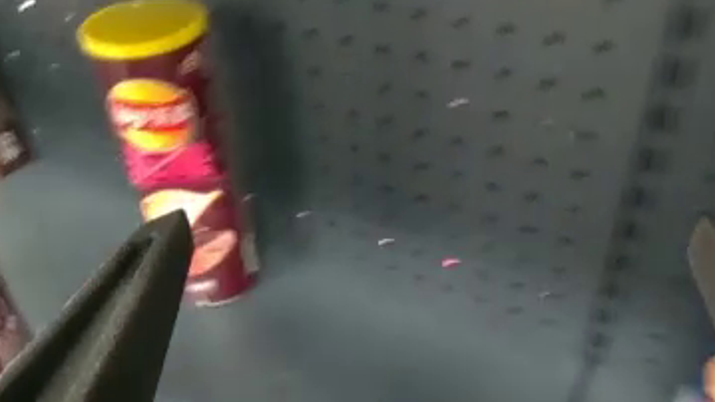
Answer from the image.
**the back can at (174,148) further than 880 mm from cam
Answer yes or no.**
no

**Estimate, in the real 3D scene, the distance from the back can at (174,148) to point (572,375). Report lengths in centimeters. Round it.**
30 cm

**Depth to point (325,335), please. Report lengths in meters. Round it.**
0.48 m

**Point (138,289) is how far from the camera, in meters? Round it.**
0.10 m

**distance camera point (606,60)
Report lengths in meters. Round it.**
0.31 m

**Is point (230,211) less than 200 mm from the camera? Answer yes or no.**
no

